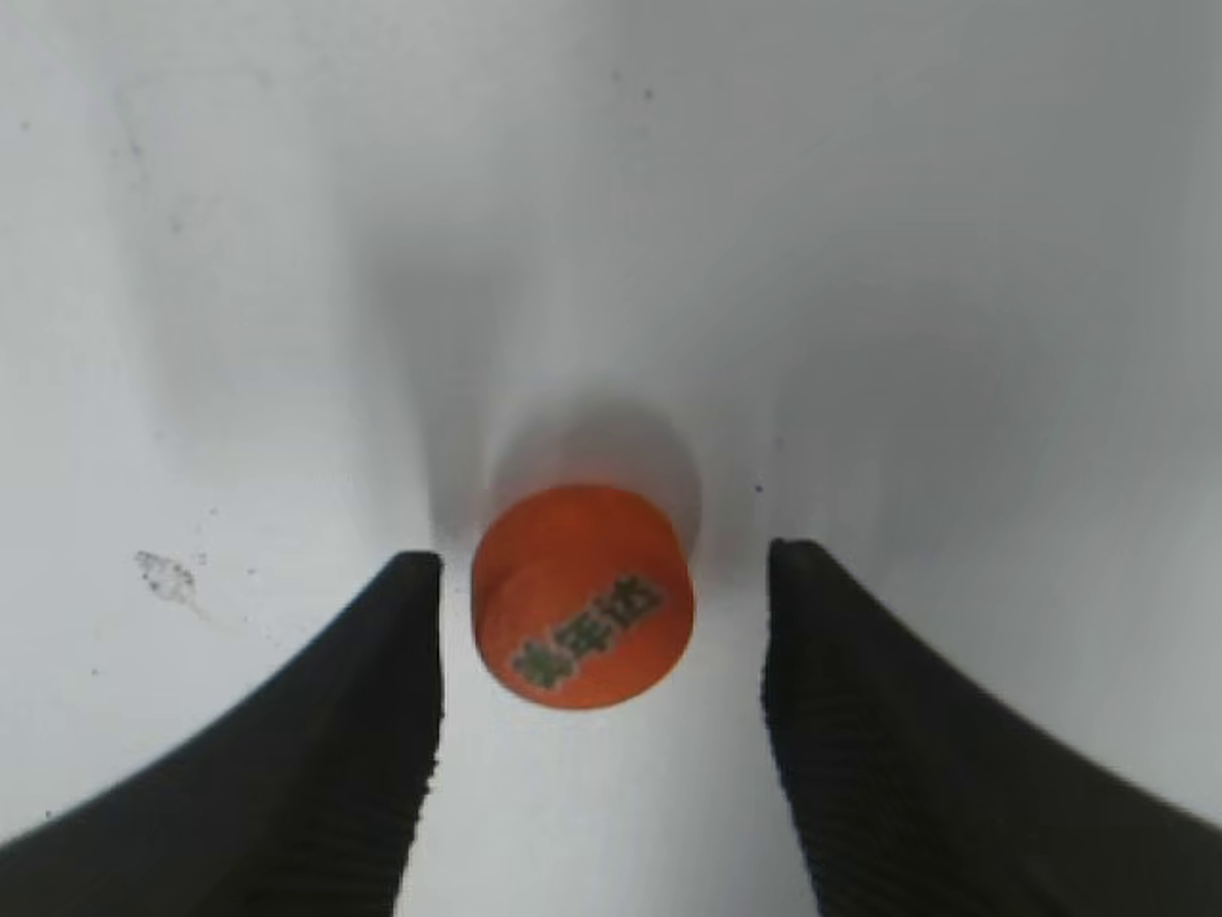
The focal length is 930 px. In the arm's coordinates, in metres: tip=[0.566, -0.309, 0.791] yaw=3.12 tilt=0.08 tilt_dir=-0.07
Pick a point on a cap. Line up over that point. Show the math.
Cap: at (583, 619)
Spot straight below the gripper: (606, 620)
Offset right in the picture ≈ -0.002 m
Offset up in the picture ≈ 0.005 m
Picture right, in the arm's axes = (cos(yaw), sin(yaw)) = (cos(3.12), sin(3.12)) = (-1.000, 0.022)
Picture up, in the arm's axes = (-sin(yaw), cos(yaw)) = (-0.022, -1.000)
Move = offset right · picture right + offset up · picture up = -0.002 · (-1.000, 0.022) + 0.005 · (-0.022, -1.000) = (0.002, -0.005) m
New position = tip + move = (0.566, -0.309) + (0.002, -0.005) = (0.568, -0.314) m
Distance to move = √(0.002² + (-0.005)²) = 0.005 m
Already lined up (within 0.02 m)? 0.005 < 0.02, so yes
